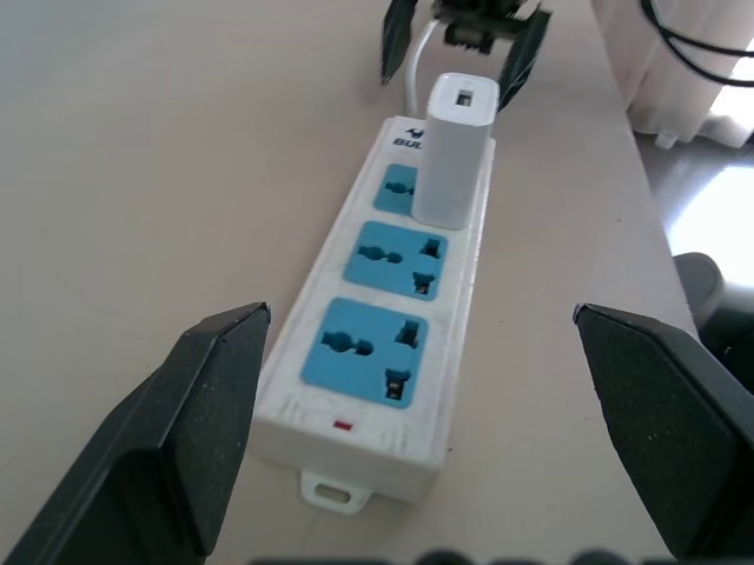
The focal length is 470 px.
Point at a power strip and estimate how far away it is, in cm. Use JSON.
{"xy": [359, 377], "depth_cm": 13.2}
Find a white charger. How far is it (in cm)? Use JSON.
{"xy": [462, 108], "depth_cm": 15.2}
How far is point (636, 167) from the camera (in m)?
0.27
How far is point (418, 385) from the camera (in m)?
0.13
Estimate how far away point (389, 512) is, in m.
0.13
